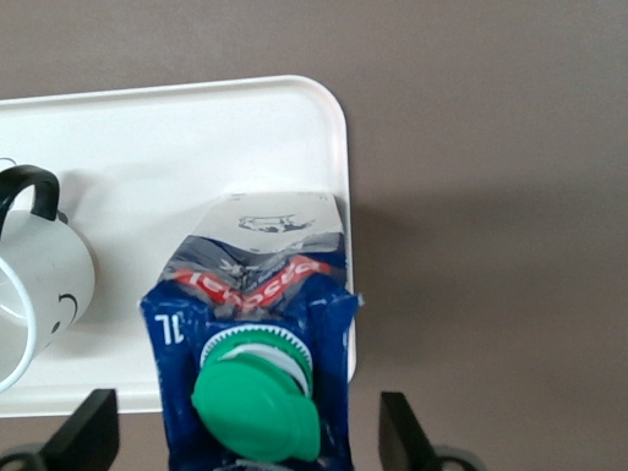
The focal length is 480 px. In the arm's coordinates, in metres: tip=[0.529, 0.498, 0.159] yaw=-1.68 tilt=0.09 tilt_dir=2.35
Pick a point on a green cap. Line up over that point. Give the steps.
Green cap: at (252, 406)
Going straight down, the gripper lands at: (253, 406)
Error right in the image ≈ 0.005 m
Error up in the image ≈ 0.024 m
Image right, in the arm's axes = (cos(yaw), sin(yaw)) = (cos(-1.68), sin(-1.68)) = (-0.109, -0.994)
Image up, in the arm's axes = (-sin(yaw), cos(yaw)) = (0.994, -0.109)
Move = error right * image right + error up * image up = 0.005 * (-0.109, -0.994) + 0.024 * (0.994, -0.109) = (0.023, -0.008) m
Target = tip + move = (0.529, 0.498) + (0.023, -0.008) = (0.552, 0.490) m
Distance to move = sqrt(0.023^2 + (-0.008)^2) = 0.024 m
Lined up before the move (within 0.02 m)? 0.024 >= 0.02, so no
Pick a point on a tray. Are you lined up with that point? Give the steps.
Tray: at (143, 158)
Going straight down, the gripper lands at: (253, 406)
Error right in the image ≈ -0.085 m
Error up in the image ≈ 0.081 m
Image right, in the arm's axes = (cos(yaw), sin(yaw)) = (cos(-1.68), sin(-1.68)) = (-0.109, -0.994)
Image up, in the arm's axes = (-sin(yaw), cos(yaw)) = (0.994, -0.109)
Move = error right * image right + error up * image up = -0.085 * (-0.109, -0.994) + 0.081 * (0.994, -0.109) = (0.090, 0.076) m
Target = tip + move = (0.529, 0.498) + (0.090, 0.076) = (0.619, 0.574) m
Distance to move = sqrt(0.090^2 + 0.076^2) = 0.118 m
Lined up (within 0.02 m)? 0.118 >= 0.02, so no
